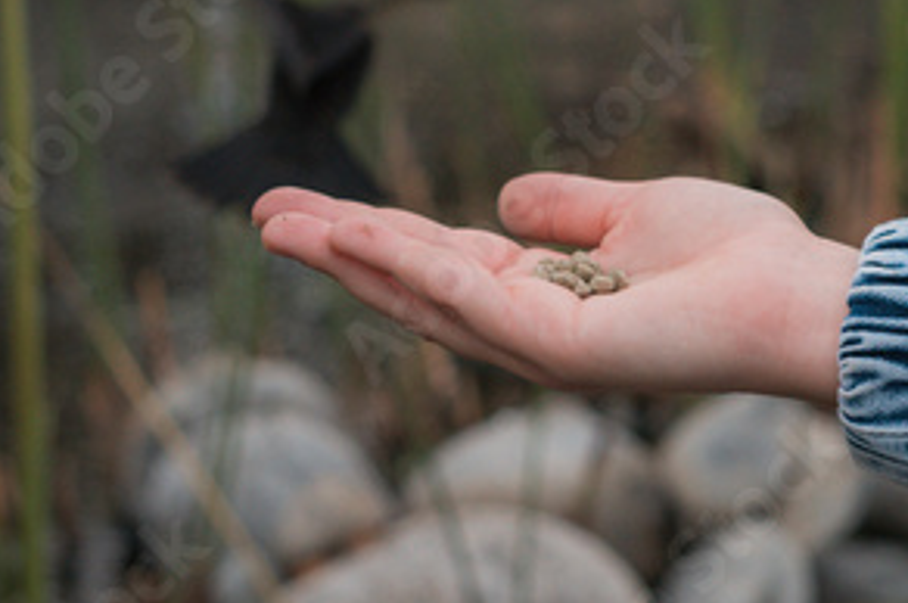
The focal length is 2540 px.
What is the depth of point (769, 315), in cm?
79.7
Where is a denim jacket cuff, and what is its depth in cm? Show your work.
Location: (894, 355)
Endpoints: (894, 222), (894, 477)
Apparent size = 477 − 222 = 255 px
Real size ≈ 7.8 cm
Distance from the camera = focal length × real size / apparent size = 2540 × 7.8 / 255 = 77.7 cm
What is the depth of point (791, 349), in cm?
79.7
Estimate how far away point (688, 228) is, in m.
0.84
